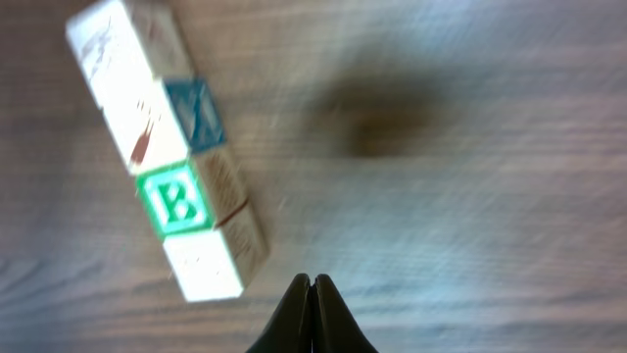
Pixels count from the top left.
When you look at this photo, can you tell me which of the two, pixel <397, 149> or pixel <200, 336>, is positioned farther away from the camera that took it? pixel <200, 336>
